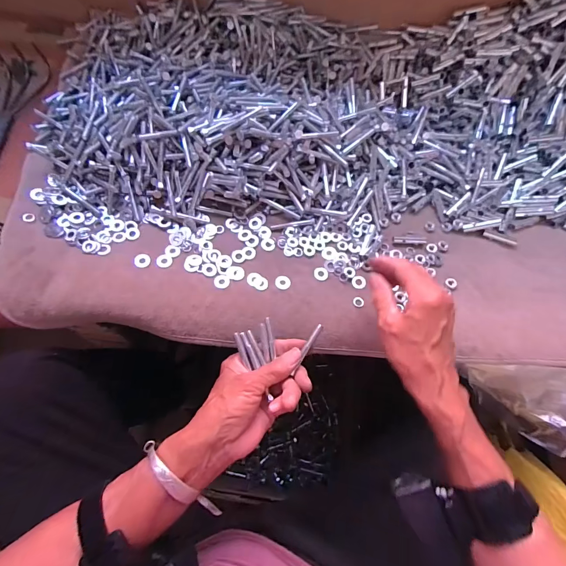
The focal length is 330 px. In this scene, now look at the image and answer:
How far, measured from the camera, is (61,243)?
39.0cm

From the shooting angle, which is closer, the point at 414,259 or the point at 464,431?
the point at 464,431

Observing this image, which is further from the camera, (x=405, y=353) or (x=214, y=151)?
(x=214, y=151)

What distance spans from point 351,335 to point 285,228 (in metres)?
0.157

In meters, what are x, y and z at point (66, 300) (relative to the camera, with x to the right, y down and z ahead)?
(-0.240, 0.019, 0.366)

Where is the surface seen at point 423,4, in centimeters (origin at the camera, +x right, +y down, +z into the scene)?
(20.6, -40.9, 48.4)

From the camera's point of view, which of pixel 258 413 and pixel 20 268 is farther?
pixel 20 268

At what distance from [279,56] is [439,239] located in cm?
34.9

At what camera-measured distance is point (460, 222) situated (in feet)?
1.422

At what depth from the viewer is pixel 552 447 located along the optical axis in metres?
0.403

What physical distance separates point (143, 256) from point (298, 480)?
20.41 inches

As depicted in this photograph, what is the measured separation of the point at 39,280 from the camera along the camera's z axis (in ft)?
1.216

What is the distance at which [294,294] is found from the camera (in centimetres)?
39.1

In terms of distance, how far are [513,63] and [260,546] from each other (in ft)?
2.198

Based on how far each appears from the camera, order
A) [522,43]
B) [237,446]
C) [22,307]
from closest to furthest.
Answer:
[237,446]
[22,307]
[522,43]

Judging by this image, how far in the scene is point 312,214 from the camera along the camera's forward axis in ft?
1.395

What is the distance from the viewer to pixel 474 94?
0.460m

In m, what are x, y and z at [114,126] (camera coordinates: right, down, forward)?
(-0.203, -0.189, 0.398)

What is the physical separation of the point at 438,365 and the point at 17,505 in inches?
17.08

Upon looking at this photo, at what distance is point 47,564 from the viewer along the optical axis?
242mm

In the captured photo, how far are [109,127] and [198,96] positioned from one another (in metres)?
0.118

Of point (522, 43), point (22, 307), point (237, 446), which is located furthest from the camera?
point (522, 43)

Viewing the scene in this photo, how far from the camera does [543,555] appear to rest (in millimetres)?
223
